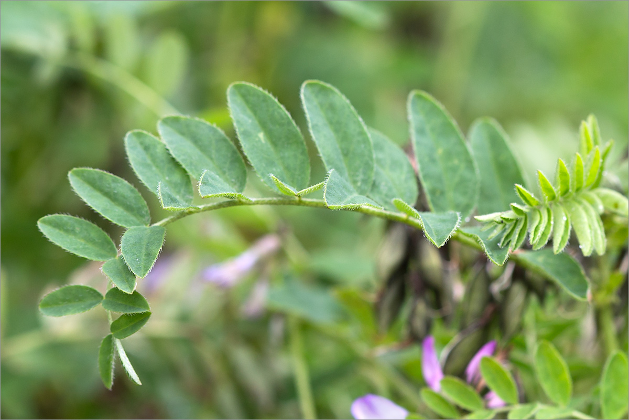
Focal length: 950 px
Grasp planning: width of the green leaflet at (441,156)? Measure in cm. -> around 0.7cm
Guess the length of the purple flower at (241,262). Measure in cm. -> around 1.4cm
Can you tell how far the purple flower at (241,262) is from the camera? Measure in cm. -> around 15.4cm
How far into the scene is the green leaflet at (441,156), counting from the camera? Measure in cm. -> around 12.5cm
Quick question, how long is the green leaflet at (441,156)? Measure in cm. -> around 1.8cm
